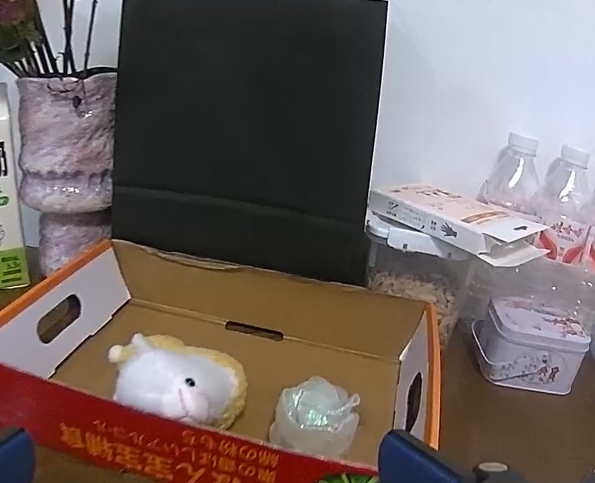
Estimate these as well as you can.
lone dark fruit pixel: Not found
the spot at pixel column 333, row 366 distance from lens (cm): 47.9
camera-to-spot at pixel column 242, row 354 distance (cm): 48.1
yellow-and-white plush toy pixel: column 178, row 382
